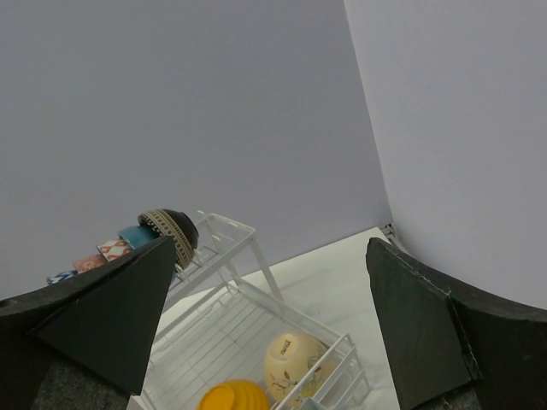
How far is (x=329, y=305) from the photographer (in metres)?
0.690

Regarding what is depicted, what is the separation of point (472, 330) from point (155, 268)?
0.348 ft

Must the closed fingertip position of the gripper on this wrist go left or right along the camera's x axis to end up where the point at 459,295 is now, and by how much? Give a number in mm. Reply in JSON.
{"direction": "right", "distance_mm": 49}

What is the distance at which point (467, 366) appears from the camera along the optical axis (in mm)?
68

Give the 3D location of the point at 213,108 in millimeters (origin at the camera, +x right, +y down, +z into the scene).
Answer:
(-137, -193, 681)

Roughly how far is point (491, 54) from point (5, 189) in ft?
2.852

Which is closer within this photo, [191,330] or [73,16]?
[73,16]

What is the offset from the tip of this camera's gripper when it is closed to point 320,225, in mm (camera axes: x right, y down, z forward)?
(106, 36, 689)

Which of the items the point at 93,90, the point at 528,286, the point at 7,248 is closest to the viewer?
the point at 528,286

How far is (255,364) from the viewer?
621mm

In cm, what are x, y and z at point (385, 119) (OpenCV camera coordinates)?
(20.5, -16.4, 65.3)

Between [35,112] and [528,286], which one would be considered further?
[35,112]

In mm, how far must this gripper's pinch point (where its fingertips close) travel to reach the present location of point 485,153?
354

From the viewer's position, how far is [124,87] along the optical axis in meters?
0.641

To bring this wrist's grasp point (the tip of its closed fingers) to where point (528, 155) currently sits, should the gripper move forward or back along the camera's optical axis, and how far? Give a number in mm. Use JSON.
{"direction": "forward", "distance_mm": 177}

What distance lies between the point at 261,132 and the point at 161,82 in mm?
218

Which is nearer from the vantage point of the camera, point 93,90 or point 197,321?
point 93,90

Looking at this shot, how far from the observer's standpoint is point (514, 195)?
368 millimetres

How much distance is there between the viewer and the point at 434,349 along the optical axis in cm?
8.2

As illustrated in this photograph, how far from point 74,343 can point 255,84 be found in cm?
65.3

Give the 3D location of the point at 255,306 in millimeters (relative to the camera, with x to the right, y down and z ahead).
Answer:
(-57, 230, 750)

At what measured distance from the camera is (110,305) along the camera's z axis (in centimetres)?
9.5

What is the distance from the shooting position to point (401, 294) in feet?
0.345

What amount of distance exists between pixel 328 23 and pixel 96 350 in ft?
2.264

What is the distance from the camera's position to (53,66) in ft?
1.995

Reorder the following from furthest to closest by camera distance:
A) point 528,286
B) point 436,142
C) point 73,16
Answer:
1. point 73,16
2. point 436,142
3. point 528,286

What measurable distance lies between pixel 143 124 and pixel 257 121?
232mm
